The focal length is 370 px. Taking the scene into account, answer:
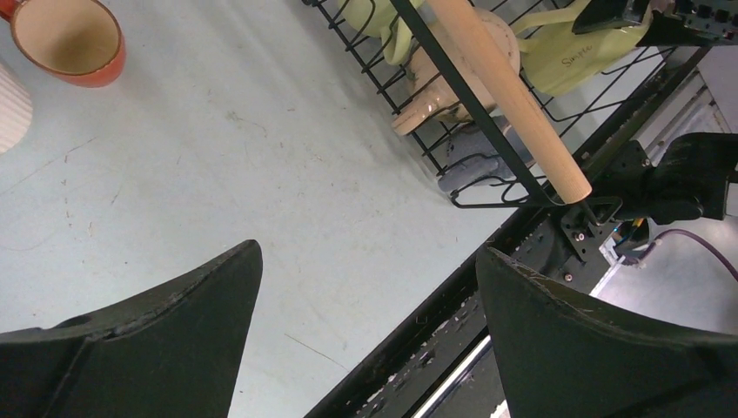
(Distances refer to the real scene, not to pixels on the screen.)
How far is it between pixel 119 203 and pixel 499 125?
12.41 inches

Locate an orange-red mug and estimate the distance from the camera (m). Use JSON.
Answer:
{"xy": [74, 39], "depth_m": 0.300}

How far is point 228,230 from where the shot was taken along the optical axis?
342 millimetres

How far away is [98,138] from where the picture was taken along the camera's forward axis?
0.313 m

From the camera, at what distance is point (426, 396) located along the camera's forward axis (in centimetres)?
39.3

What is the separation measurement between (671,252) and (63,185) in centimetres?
73.6

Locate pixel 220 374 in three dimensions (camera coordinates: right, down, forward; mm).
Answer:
(-45, 49, 111)

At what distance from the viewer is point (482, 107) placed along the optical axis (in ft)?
0.864

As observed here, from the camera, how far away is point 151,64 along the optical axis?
0.333 metres

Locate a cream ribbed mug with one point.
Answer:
(10, 104)

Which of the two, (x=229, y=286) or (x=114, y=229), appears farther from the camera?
(x=114, y=229)

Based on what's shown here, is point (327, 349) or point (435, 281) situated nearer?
point (327, 349)

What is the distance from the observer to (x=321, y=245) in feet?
1.220

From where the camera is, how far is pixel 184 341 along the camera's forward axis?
0.089 m

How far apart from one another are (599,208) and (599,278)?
92 mm

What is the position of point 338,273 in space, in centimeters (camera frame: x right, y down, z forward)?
(-3.3, 6.3, 37.5)

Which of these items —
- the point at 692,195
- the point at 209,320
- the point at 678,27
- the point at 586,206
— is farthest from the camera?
the point at 586,206

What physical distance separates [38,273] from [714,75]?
909 millimetres

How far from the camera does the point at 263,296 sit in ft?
1.142
